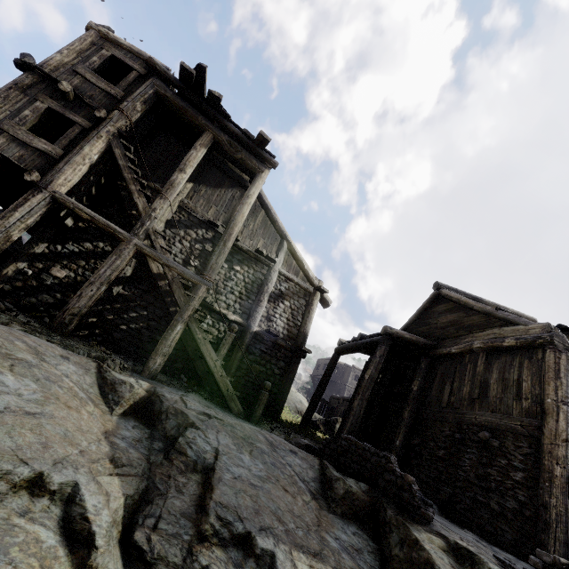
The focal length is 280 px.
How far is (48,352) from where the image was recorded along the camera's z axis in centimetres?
519

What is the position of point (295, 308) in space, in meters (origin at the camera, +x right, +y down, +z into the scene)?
(0.50, 1.06, 12.80)

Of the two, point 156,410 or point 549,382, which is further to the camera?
point 549,382

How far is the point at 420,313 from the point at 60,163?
14.9m

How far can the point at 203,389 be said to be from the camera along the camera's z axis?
944 centimetres

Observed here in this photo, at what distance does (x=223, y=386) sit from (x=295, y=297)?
557 centimetres

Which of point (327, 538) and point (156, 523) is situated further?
point (327, 538)

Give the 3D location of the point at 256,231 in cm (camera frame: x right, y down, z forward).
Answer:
(-124, -235, 1262)

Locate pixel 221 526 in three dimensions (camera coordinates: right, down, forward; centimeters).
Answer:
(-98, 378, 443)

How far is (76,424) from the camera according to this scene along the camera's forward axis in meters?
4.53

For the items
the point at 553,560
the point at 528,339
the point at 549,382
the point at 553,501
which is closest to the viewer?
the point at 553,560

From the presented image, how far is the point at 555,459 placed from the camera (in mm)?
6250

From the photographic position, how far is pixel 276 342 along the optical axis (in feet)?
39.1

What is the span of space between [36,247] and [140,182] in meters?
3.84

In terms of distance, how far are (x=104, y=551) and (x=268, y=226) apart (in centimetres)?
1130

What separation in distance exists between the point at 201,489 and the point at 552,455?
24.7ft

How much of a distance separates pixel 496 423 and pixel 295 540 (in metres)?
6.54

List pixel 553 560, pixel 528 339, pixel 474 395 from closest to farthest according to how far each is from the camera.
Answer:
pixel 553 560
pixel 528 339
pixel 474 395

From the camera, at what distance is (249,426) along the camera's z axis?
7090mm

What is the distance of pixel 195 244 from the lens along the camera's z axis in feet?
36.8

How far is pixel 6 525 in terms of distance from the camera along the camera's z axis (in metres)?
3.13

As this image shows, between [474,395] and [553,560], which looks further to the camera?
[474,395]

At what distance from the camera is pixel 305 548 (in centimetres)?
461
